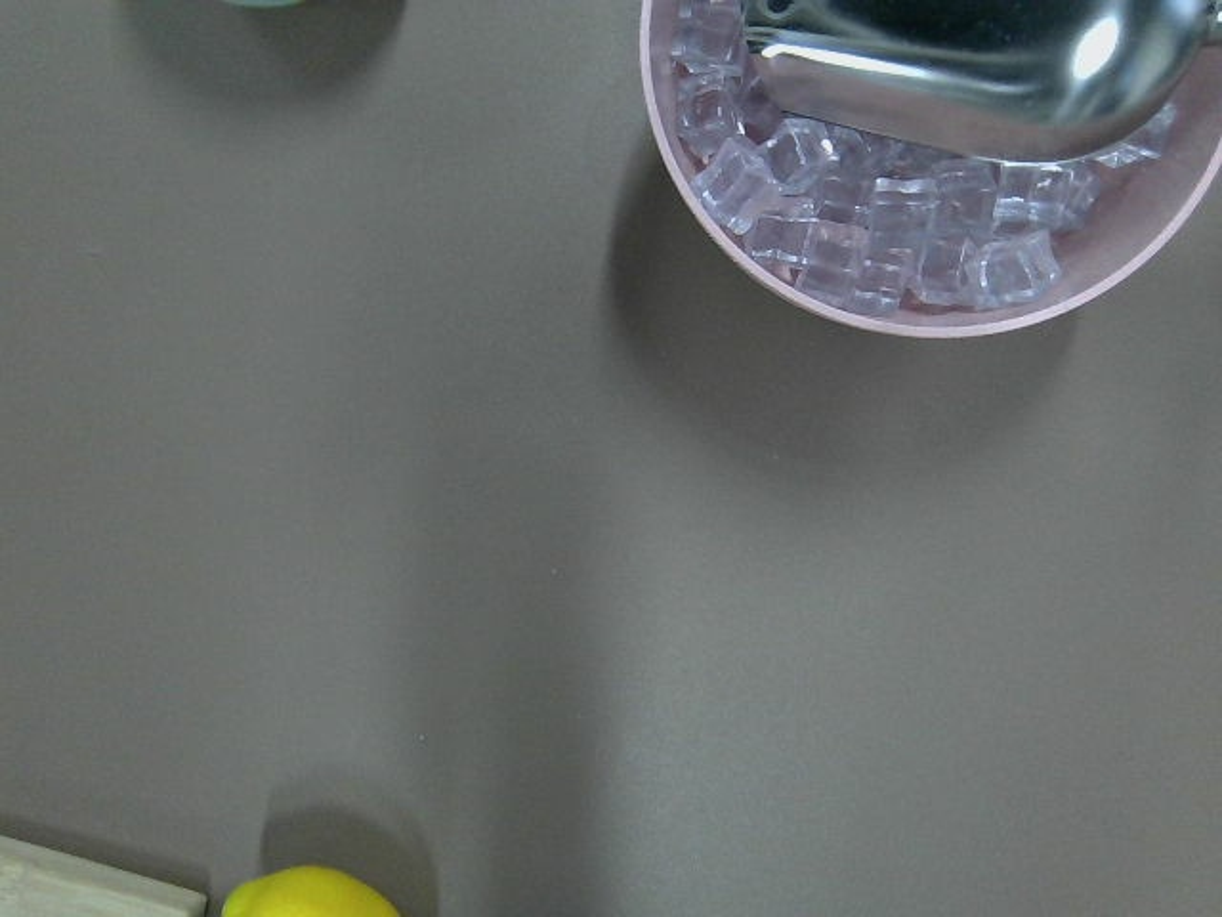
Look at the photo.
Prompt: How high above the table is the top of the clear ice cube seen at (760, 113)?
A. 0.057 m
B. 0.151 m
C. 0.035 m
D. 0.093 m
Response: A

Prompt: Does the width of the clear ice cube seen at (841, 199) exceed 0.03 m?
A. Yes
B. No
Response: B

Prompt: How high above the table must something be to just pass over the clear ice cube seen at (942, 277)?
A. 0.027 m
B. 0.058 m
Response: B

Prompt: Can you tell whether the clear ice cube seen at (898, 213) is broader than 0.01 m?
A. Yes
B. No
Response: A

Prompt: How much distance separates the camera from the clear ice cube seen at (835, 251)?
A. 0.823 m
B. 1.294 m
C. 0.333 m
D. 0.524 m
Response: C

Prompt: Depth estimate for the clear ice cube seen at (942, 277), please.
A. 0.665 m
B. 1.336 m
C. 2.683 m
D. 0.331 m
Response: D

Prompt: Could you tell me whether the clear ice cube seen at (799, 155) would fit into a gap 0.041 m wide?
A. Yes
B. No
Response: A

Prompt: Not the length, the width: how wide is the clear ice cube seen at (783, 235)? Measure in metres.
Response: 0.024 m

